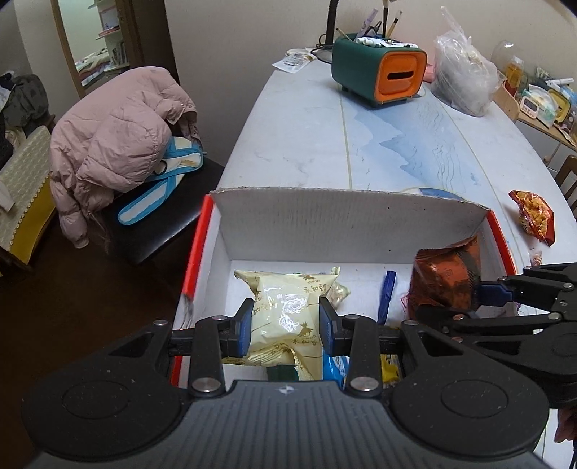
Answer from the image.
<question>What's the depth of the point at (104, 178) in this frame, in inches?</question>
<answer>25.2 in</answer>
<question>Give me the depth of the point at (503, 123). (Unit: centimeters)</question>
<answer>56.5 cm</answer>
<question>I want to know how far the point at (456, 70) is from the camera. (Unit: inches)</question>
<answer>19.3 in</answer>
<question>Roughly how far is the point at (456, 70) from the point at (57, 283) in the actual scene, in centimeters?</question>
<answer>182.9 cm</answer>
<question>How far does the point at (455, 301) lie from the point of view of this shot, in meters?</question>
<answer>0.155 m</answer>
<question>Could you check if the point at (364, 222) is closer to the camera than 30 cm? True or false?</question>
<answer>true</answer>
